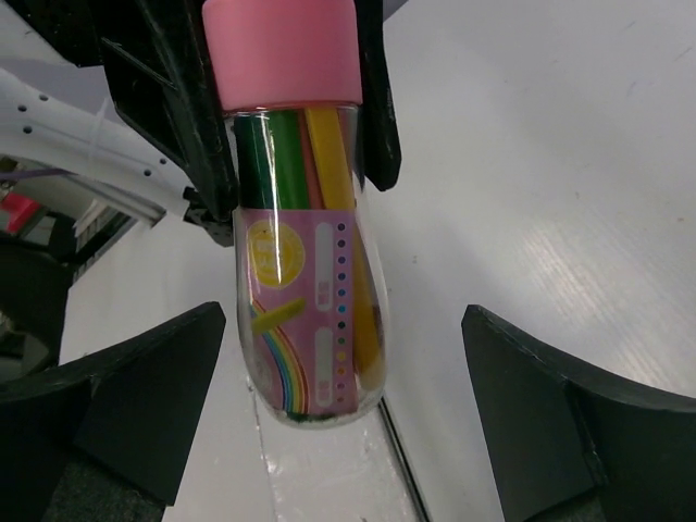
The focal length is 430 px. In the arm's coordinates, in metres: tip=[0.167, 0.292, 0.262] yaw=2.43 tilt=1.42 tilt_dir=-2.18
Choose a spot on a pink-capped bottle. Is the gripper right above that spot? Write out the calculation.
Pink-capped bottle: pixel (299, 272)
Where the gripper would land: (340, 312)
Gap right in the picture ≈ 0.012 m (as if seen from straight overhead; perspective puts the point's pixel left of the landing spot)
Gap up in the picture ≈ -0.003 m
Picture right, in the arm's axes = (cos(yaw), sin(yaw)) = (cos(2.43), sin(2.43)) = (-0.757, 0.653)
Picture up, in the arm's axes = (-sin(yaw), cos(yaw)) = (-0.653, -0.757)
Move = gap right × picture right + gap up × picture up = 0.012 × (-0.757, 0.653) + (-0.003) × (-0.653, -0.757) = (-0.007, 0.010) m
New position = tip + move = (0.167, 0.292) + (-0.007, 0.010) = (0.160, 0.302) m
Length of the move = √((-0.007)² + 0.010²) = 0.012 m
Lined up (within 0.02 m)? 0.012 < 0.02, so yes
